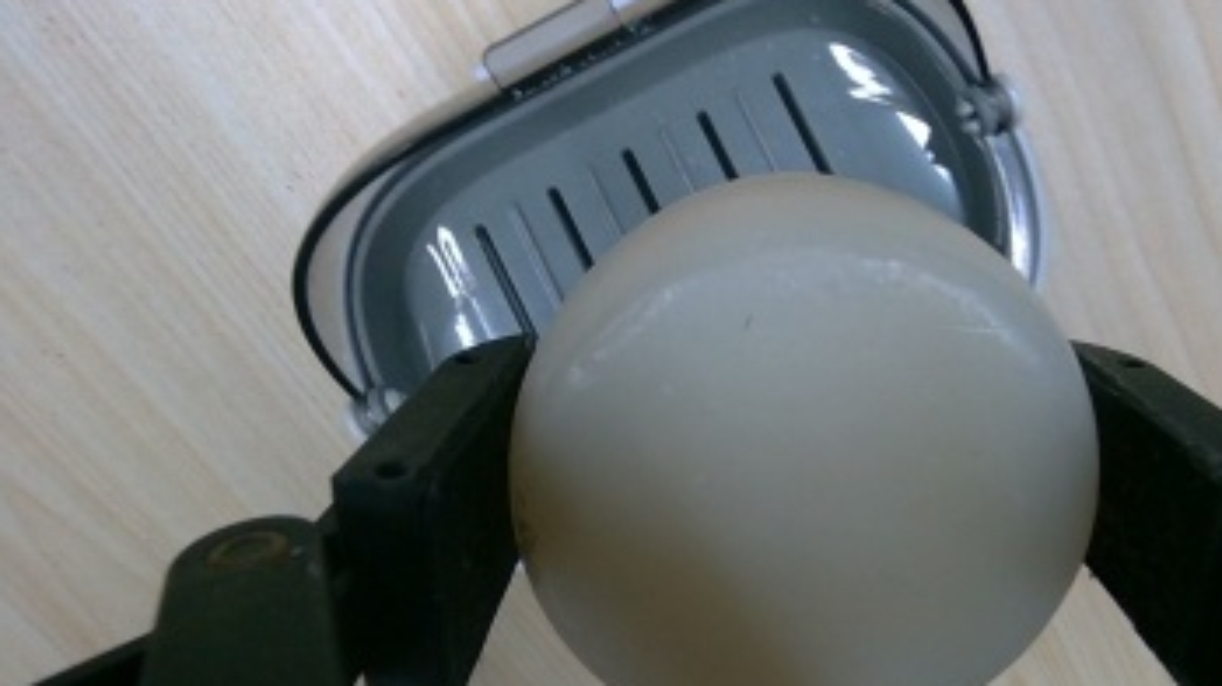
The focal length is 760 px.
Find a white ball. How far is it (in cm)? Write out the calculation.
Position in the image: (803, 477)
Edge pixels: (512, 458), (1094, 458)
Size in the image = 1094 - 512 = 582 px
Actual size: about 6.3 cm
Depth = focal length * actual size / size in the image = 760 * 6.3 / 582 = 8.2 cm
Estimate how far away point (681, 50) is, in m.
0.16
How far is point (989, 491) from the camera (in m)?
0.08
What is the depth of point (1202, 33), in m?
0.18
